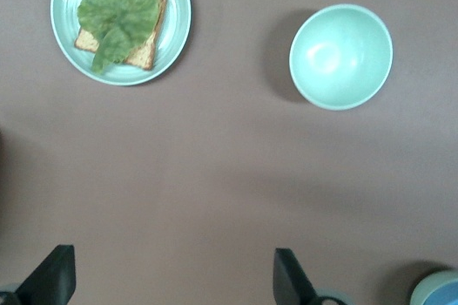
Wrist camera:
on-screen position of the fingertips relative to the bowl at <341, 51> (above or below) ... below
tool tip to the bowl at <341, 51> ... 42.8 centimetres
